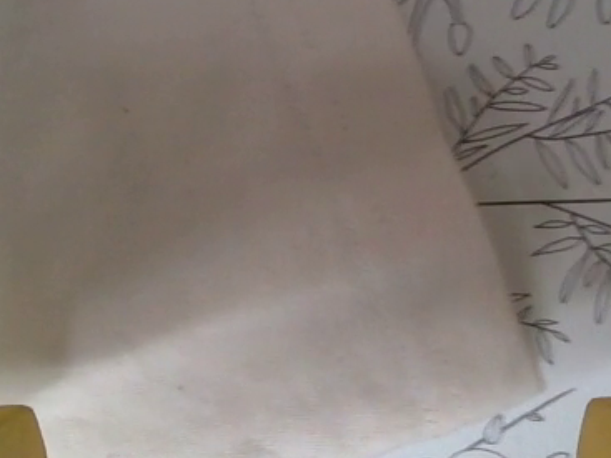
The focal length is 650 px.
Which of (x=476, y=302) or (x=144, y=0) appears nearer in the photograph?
(x=144, y=0)

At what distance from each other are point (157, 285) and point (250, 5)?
0.047 m

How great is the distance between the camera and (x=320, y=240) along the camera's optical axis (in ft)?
0.350

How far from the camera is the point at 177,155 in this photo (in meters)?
0.100

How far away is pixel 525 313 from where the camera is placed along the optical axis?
4.53 inches

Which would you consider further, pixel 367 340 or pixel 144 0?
pixel 367 340

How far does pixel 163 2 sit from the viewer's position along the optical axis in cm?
9.3

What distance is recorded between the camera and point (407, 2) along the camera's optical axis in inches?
3.80

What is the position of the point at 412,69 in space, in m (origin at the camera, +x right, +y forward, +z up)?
(0.017, 0.099, 0.025)

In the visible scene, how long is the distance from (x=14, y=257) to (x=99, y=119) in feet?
0.090

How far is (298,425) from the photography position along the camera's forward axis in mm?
118

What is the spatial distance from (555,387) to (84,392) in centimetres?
8.4

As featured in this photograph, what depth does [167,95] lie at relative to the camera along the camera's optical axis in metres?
0.097

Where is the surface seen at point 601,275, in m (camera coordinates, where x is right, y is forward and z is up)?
(0.052, 0.114, -0.008)

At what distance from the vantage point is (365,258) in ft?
0.356

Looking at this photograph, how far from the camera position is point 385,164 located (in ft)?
0.340

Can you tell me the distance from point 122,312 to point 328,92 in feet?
0.163

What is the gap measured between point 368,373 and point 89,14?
74mm

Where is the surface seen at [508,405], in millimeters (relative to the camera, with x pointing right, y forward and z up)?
(37, 120, -32)
